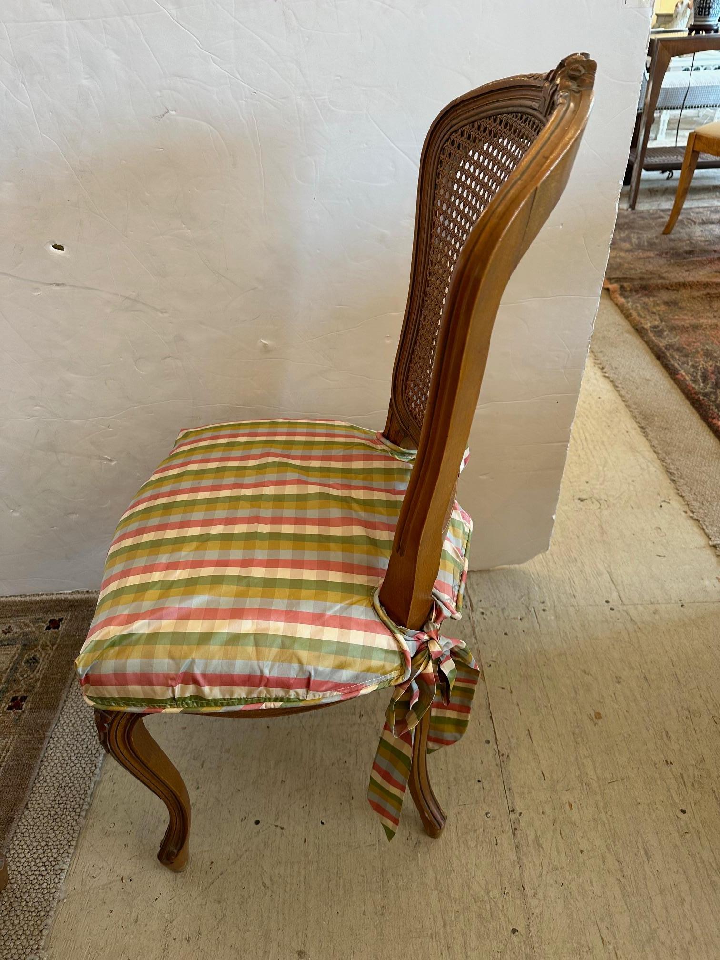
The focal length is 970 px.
* **the wooden chair @ (417, 509) depth (from camera) (m):** 1.02
* **further back: the wooden table leg @ (647, 114) or the fabric tie ribbon @ (412, 700):** wooden table leg
* **pixel (692, 756) behind pixel (513, 57) (depth) (m):** 0.20
* **depth to pixel (8, 314) (m):** 1.45
